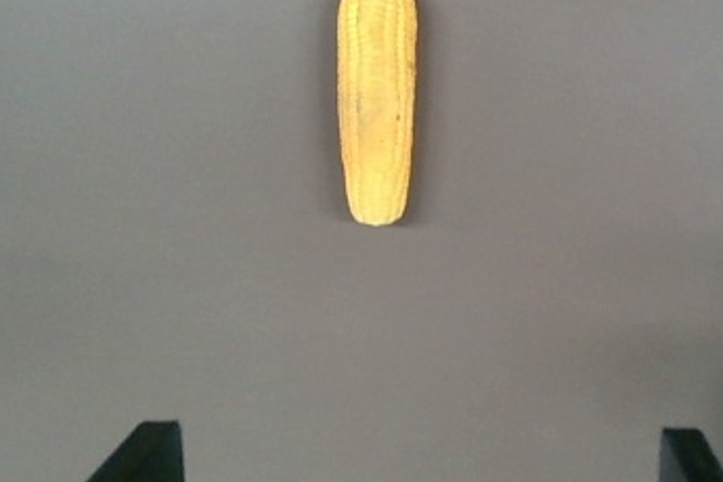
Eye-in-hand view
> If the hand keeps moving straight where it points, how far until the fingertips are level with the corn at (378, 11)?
35.3 centimetres in the pointing direction.
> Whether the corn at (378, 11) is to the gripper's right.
No
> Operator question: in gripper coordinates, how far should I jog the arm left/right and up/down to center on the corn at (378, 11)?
The gripper should go 5.1 centimetres to the left and 10.5 centimetres up.
